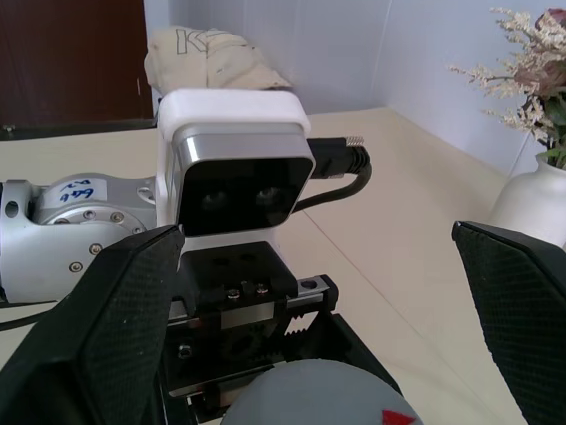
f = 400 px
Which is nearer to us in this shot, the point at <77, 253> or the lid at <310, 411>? lid at <310, 411>
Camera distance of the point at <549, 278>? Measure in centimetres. 6.7
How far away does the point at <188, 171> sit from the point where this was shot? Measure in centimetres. 11.1
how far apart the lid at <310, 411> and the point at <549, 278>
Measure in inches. 2.1
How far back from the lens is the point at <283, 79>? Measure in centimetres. 122.3
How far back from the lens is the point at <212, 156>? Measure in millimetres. 111
